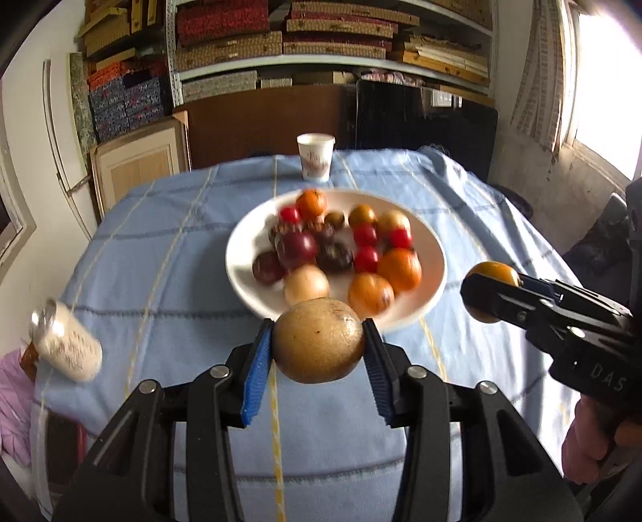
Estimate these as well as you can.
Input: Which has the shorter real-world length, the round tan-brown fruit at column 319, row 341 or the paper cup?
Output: the round tan-brown fruit
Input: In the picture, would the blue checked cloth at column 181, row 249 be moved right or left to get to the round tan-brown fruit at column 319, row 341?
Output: right
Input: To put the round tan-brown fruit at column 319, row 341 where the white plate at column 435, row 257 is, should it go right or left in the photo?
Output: right
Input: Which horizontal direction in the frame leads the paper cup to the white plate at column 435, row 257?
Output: right
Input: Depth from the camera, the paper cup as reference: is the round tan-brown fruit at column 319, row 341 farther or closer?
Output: closer
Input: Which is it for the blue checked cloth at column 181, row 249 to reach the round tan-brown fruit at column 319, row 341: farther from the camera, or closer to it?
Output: closer
